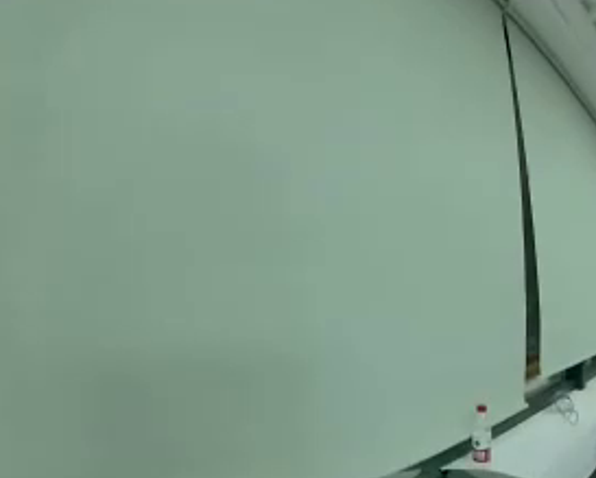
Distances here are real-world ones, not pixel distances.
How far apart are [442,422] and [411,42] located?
1191 mm

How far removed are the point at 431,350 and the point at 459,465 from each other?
45.4 centimetres

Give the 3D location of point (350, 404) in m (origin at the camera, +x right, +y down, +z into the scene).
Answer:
(0.097, 0.366, 0.675)

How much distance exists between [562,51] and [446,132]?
1.546 m

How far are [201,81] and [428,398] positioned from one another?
0.915 m

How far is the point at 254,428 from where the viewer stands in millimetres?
585

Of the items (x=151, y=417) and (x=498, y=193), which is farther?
(x=498, y=193)

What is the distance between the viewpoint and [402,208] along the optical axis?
0.849 meters

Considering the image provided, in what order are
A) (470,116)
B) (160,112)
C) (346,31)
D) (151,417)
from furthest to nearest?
(470,116) → (346,31) → (160,112) → (151,417)

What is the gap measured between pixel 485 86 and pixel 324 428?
1.346m

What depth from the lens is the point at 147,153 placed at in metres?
0.615

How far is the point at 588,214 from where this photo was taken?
60.87 inches

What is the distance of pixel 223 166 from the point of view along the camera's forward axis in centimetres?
66.9

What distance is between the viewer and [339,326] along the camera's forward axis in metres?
0.705

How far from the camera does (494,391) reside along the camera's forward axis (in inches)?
35.31

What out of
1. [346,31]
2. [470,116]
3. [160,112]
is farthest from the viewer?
[470,116]

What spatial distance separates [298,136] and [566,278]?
145.9 cm

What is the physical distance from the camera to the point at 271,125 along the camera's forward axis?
0.726 meters

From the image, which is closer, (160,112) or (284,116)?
(160,112)

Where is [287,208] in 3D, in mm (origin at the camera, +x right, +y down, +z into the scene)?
(-23, -62, 707)

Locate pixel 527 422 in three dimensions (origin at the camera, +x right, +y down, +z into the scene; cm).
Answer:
(97.4, 81.6, 106.3)

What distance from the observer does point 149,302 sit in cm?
57.1

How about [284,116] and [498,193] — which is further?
[498,193]
